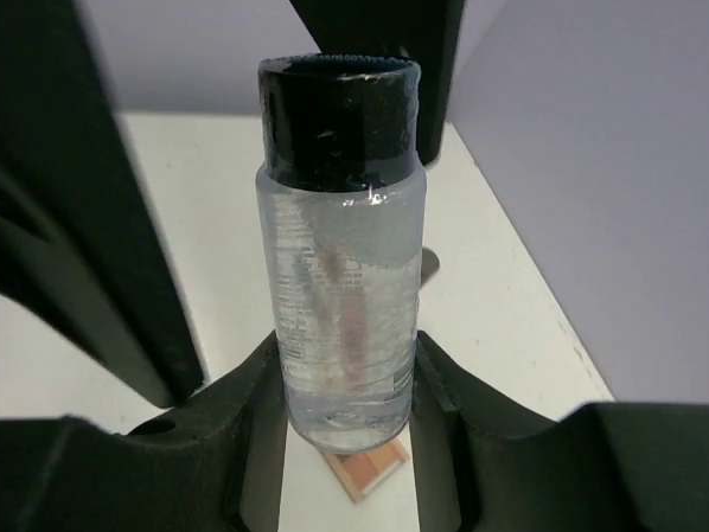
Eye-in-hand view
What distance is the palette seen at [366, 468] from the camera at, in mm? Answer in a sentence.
Measured from the camera, the palette seen at [366, 468] is 425 mm away.

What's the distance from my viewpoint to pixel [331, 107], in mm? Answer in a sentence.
In camera coordinates, pixel [331, 107] has a depth of 81 mm.

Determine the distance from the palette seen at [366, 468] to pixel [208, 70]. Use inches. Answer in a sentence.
The estimated distance from pixel [208, 70] to the palette seen at [366, 468] is 19.7 in.

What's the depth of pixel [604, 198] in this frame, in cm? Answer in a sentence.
In this image, the depth of pixel [604, 198] is roughly 57.1 cm.

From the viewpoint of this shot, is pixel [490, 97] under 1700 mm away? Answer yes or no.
yes

